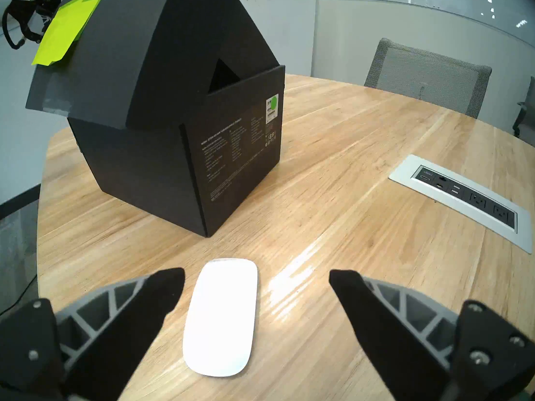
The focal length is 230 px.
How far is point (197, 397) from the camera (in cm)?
15.8
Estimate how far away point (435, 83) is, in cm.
73.9
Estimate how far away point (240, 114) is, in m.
0.25
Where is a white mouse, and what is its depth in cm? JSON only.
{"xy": [219, 328], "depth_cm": 18.8}
